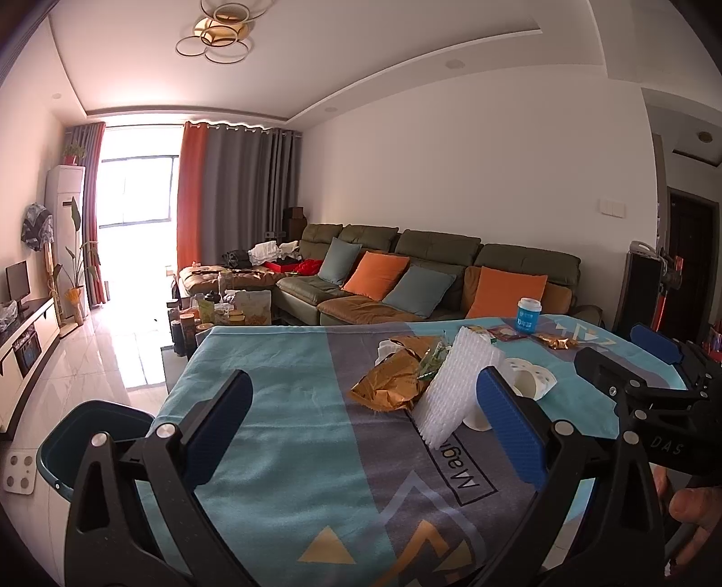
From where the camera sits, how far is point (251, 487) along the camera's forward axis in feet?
0.57

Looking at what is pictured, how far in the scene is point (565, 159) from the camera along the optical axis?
133.0 cm

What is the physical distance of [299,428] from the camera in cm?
26.0

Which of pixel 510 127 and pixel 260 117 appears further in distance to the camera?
pixel 260 117

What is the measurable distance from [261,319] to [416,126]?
2232 mm

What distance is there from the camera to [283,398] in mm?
309

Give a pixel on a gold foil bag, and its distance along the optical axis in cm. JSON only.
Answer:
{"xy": [393, 384], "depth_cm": 30.8}

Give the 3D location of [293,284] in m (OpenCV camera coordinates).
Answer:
(-0.571, -0.075, 2.311)

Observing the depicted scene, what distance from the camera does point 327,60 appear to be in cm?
184.1

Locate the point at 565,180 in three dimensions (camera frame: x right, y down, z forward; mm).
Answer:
(1368, -755, 1370)

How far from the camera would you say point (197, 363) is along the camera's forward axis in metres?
0.35

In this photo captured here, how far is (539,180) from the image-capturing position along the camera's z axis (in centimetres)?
151.5

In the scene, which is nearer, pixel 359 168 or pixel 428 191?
pixel 428 191

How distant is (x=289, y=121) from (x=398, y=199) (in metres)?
2.14

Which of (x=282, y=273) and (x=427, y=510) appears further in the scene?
(x=282, y=273)

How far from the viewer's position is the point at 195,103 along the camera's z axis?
2252 mm

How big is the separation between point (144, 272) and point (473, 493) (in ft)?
13.55

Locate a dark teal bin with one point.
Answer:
(85, 443)

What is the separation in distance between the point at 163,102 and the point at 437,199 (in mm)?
3240
